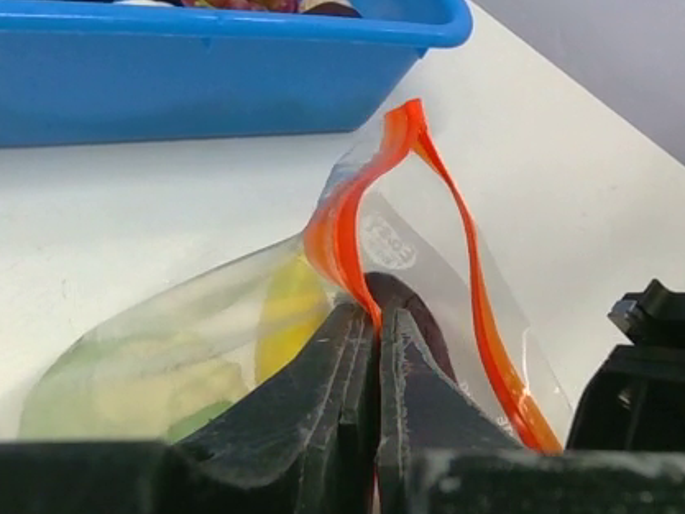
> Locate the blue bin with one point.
107,69
